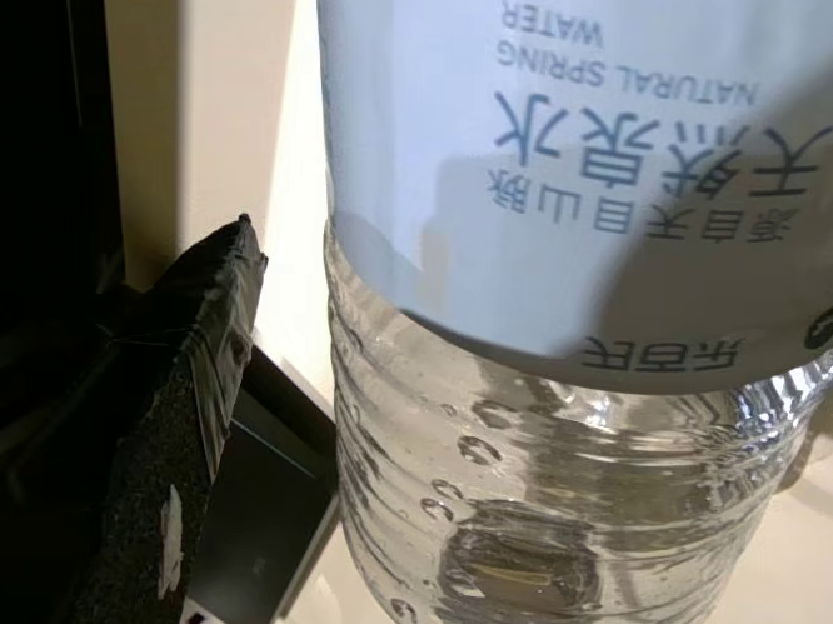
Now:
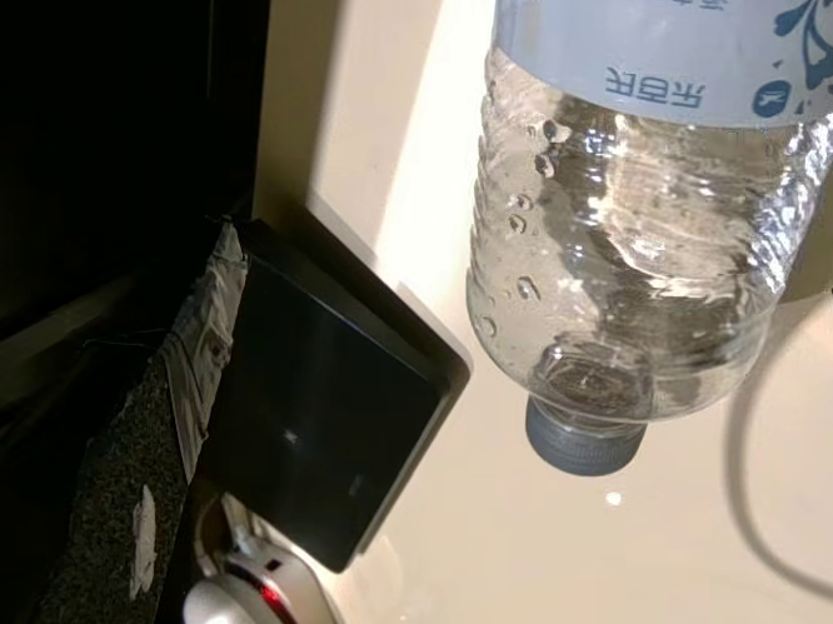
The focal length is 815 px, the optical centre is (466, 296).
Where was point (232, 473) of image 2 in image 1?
hidden
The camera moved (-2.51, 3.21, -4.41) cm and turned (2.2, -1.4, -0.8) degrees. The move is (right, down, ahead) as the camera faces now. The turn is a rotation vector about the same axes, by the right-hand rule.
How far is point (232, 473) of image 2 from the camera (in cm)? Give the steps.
Same point in image 1: hidden, so can't triangulate
Depth ≈ 39.5 cm
